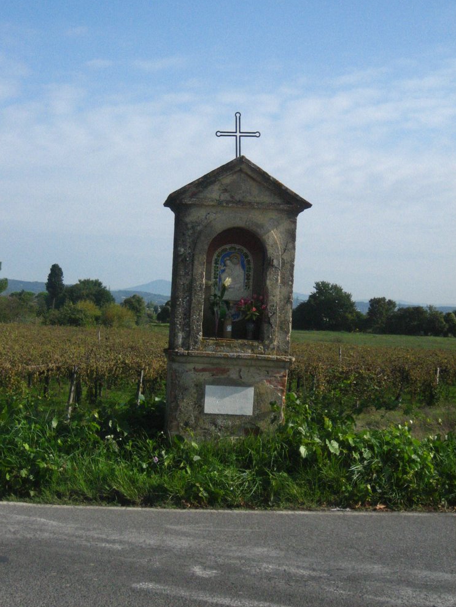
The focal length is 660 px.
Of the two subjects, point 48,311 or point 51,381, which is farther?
point 48,311

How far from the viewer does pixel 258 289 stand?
7915 millimetres

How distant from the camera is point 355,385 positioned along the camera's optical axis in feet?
62.4

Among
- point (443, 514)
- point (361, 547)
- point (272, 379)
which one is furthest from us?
point (272, 379)

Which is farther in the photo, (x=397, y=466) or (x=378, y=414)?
(x=378, y=414)

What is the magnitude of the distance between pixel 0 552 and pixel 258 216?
14.4 ft

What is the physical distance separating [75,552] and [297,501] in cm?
219

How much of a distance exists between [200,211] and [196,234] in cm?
27

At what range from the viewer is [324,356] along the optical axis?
23738 millimetres

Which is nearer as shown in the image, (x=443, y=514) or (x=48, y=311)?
(x=443, y=514)

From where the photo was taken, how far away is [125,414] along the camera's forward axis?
7689mm

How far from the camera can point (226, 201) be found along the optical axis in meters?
7.35

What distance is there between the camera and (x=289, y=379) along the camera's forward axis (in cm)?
2023

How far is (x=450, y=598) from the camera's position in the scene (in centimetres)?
411

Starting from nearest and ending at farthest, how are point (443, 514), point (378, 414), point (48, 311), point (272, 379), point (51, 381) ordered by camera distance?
1. point (443, 514)
2. point (272, 379)
3. point (378, 414)
4. point (51, 381)
5. point (48, 311)

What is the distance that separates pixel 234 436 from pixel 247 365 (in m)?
0.80

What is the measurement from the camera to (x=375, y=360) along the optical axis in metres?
23.1

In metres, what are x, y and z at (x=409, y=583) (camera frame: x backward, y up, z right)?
(-4.33, -1.84, 1.19)

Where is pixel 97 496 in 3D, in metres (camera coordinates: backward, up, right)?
(-5.97, -1.76, -1.19)

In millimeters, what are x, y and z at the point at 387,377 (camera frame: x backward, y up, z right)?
(-20228, -2292, 4907)

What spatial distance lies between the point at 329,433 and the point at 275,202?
2.61 m

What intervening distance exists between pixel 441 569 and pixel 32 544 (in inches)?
115

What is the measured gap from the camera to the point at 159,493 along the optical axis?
236 inches
